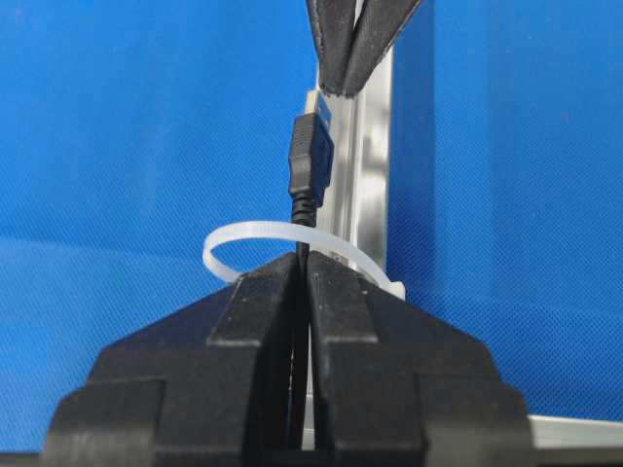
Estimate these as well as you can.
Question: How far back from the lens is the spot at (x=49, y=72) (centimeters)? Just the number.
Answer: 27.7

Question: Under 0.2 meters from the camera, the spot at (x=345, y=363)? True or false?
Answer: true

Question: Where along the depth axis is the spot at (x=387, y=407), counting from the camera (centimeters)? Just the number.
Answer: 7.0

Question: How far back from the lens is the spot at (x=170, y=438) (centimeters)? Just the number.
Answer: 6.4

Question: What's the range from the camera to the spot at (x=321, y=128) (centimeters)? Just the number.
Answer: 17.0

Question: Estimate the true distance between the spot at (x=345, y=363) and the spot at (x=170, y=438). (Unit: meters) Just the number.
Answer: 0.023

